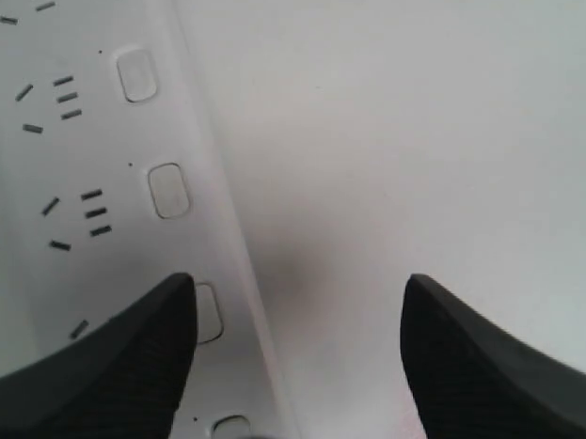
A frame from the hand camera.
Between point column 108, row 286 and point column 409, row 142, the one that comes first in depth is point column 108, row 286.
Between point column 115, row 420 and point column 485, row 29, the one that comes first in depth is point column 115, row 420.
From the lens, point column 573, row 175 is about 17.2 cm away.
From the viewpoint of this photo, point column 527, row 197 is 17.2 cm away.
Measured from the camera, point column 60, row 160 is 15.7 cm away.
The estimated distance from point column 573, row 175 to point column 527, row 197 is 1.9 cm.
